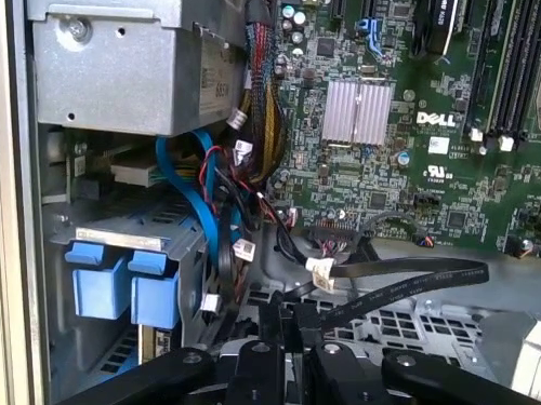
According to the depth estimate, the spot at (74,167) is twenty-one centimetres from the camera.
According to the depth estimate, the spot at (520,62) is twenty-eight centimetres from the camera.
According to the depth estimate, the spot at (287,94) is thirty-one centimetres from the camera.
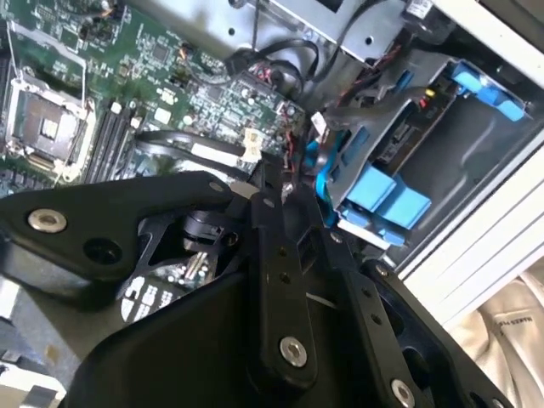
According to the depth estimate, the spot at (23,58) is thirty centimetres from the camera.
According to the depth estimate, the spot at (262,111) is thirty-three centimetres from the camera.
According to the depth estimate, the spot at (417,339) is nine centimetres from the camera.
